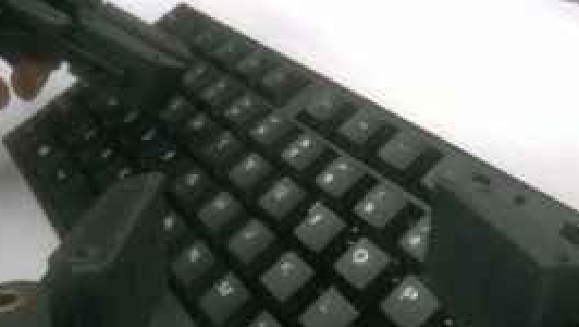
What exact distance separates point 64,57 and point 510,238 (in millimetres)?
160

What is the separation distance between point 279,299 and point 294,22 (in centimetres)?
17.4

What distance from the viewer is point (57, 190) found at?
20.2 cm

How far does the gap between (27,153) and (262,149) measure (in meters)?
0.125

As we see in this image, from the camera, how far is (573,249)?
2.83 inches

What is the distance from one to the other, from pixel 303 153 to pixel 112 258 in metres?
0.117

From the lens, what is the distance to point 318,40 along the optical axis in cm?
25.5

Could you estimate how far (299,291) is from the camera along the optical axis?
14.6cm

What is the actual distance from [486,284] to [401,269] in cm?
6.6

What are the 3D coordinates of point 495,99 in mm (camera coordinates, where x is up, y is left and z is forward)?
(27, -85, 204)

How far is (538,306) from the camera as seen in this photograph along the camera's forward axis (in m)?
0.069

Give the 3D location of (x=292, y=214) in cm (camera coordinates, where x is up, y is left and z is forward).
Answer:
(-1.8, -0.1, 16.4)

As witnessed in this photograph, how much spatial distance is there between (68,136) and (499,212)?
202 millimetres

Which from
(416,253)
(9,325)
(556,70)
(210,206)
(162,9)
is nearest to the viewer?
(9,325)

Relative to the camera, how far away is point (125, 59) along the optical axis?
0.575 ft

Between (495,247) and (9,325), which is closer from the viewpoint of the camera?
(9,325)

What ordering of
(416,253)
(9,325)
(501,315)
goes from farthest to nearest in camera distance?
1. (416,253)
2. (501,315)
3. (9,325)

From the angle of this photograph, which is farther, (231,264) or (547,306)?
(231,264)

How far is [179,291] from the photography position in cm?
16.0

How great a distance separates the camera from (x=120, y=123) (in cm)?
21.7

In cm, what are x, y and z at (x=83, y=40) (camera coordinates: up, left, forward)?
(4.6, 7.7, 17.1)

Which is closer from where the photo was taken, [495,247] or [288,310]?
[495,247]

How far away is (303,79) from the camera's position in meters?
0.205
